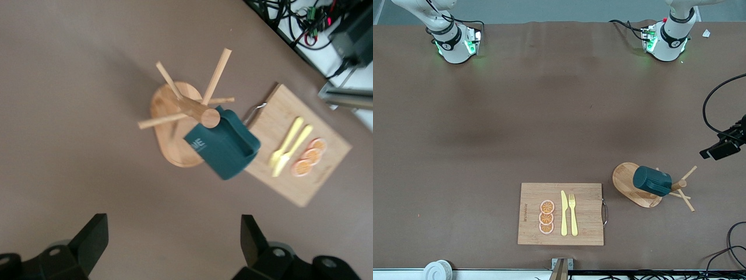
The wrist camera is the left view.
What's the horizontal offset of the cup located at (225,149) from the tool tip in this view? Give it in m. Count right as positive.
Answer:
+0.06
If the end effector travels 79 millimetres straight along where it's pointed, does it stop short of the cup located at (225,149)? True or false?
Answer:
True.
